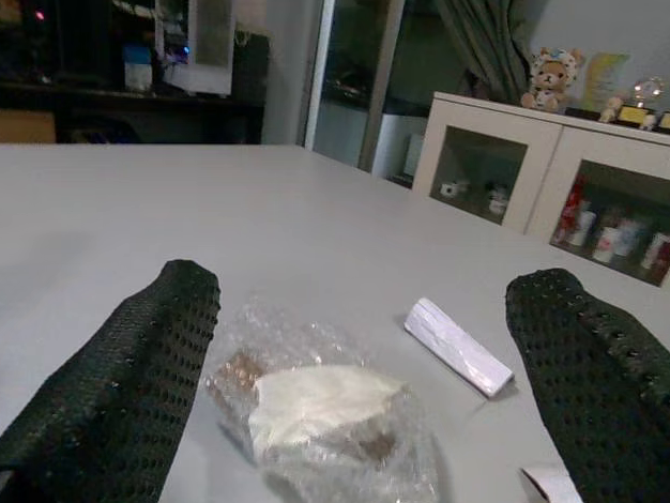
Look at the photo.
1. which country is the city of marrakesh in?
marrakesh is in morocco.
2. the point at <466, 433> or the small white roll at <458, 346> nearer to camera
The point at <466, 433>
3. If I'm looking through this camera, how far away is the point at <209, 407> (cm)?
Approx. 26.1 cm
4. Estimate the camera's range to the point at <590, 462>. Report lengths in cm.
Approx. 7.3 cm
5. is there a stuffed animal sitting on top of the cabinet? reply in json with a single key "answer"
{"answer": "yes"}
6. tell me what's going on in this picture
two black textured gripper fingers reach over a pale table with a crumpled clear plastic bundle and a small white roll on it, with a white glass-door cabinet and some computer gear in the background.
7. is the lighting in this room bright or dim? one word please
dim
